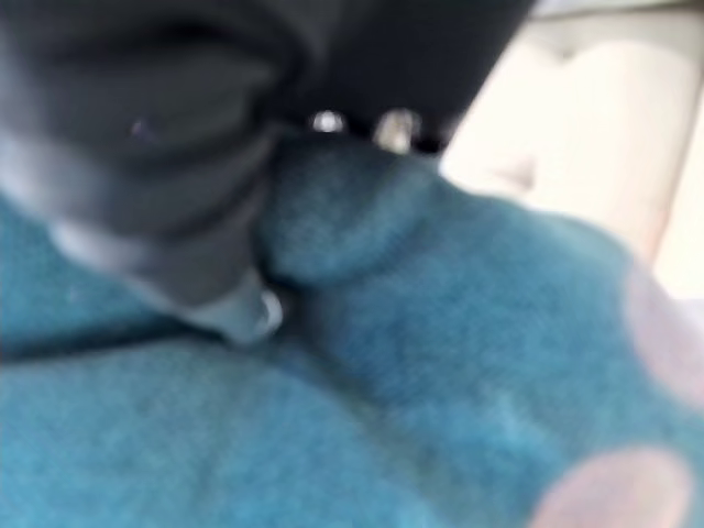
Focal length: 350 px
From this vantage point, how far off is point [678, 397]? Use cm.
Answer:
9.2 centimetres.
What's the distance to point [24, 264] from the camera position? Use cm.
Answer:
7.5 centimetres.
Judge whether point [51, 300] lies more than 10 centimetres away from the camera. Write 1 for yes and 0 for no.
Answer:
0
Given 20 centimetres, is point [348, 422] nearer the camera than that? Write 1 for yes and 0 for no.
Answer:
1
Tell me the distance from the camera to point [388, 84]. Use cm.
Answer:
7.4 centimetres.
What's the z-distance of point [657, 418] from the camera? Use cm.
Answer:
8.9 centimetres.
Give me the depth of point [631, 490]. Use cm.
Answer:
8.7 centimetres.
